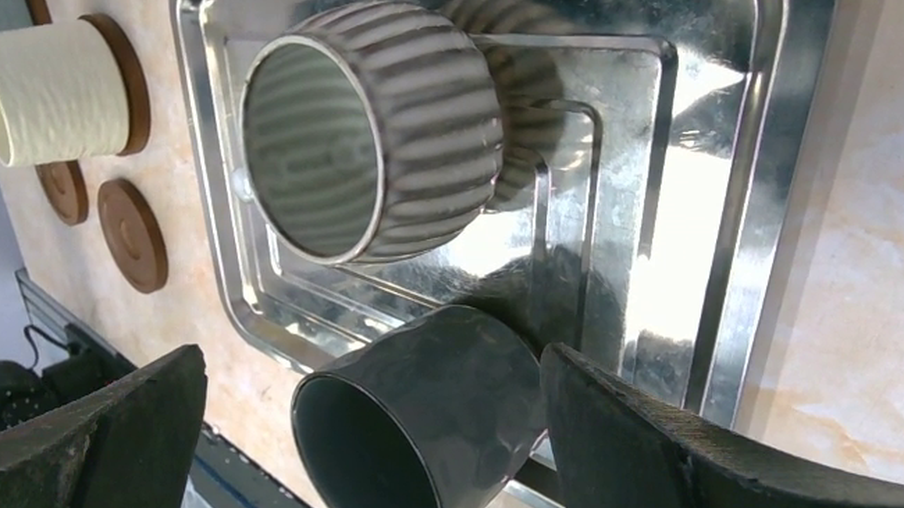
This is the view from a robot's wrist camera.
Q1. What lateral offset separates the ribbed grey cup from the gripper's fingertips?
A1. left 0.2 centimeters

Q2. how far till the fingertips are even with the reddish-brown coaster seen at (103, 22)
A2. 35.3 centimeters

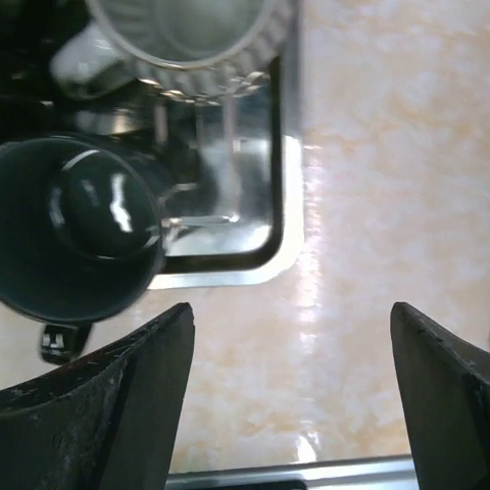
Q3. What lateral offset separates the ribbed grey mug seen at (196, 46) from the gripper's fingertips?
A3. left 6.0 centimeters

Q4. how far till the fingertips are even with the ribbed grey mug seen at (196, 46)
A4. 18.3 centimeters

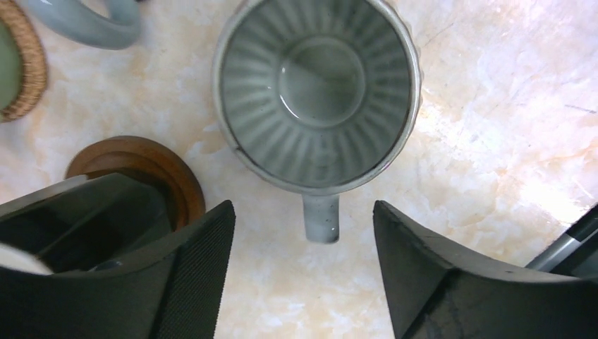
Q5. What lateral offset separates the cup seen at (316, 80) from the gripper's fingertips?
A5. right 0.8 centimeters

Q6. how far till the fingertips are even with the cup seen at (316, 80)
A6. 8.5 centimeters

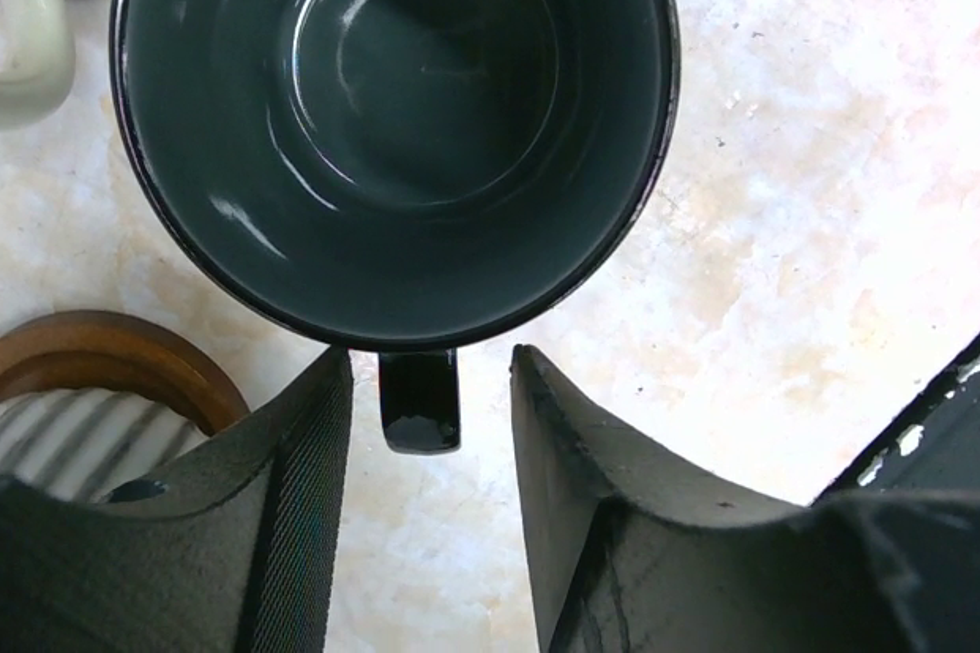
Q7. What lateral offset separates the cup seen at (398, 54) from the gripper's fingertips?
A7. left 0.6 centimeters

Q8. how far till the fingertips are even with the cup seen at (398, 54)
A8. 3.0 centimeters

